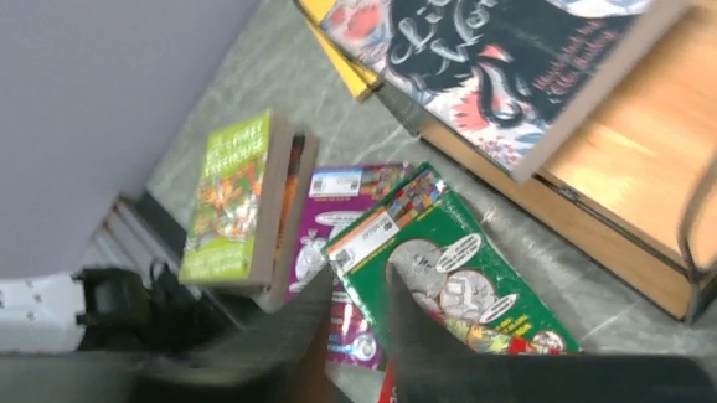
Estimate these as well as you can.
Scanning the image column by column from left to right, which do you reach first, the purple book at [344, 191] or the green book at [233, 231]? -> The green book.
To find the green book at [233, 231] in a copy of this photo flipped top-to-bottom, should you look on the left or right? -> Left.
